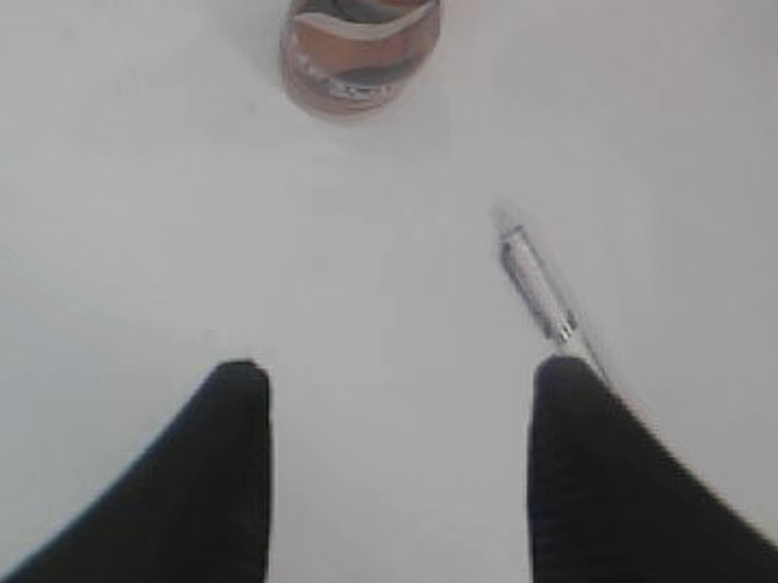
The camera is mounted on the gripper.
Q1. Along the line the hand is pointing, how far ahead of the fingertips does the grey pen lie?
A: 314 millimetres
B: 590 millimetres
A1. A

